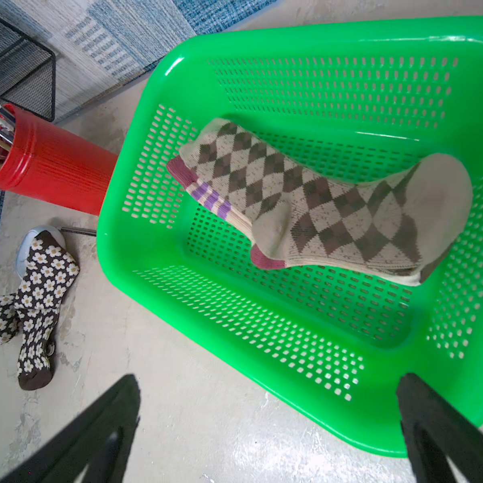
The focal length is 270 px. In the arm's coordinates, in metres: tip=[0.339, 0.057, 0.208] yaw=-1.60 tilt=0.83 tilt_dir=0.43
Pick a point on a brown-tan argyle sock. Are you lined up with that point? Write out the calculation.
Brown-tan argyle sock: pixel (338, 209)
Spot straight below the gripper: (354, 346)
Error right in the picture ≈ 0.000 m
Error up in the picture ≈ 0.114 m
Picture right, in the arm's axes = (cos(yaw), sin(yaw)) = (cos(-1.60), sin(-1.60)) = (-0.029, -1.000)
Picture up, in the arm's axes = (-sin(yaw), cos(yaw)) = (1.000, -0.029)
Move = error right * picture right + error up * picture up = 0.000 * (-0.029, -1.000) + 0.114 * (1.000, -0.029) = (0.114, -0.003) m
New position = tip + move = (0.339, 0.057) + (0.114, -0.003) = (0.453, 0.054) m
Length of the move = sqrt(0.114^2 + (-0.003)^2) = 0.114 m
Lined up (within 0.02 m)? 0.114 >= 0.02, so no
